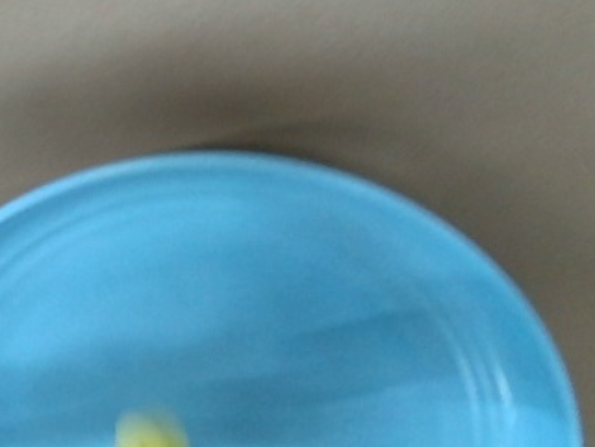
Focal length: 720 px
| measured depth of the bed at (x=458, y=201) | not in view |
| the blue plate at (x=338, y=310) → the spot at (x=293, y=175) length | 0.05 m |
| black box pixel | not visible |
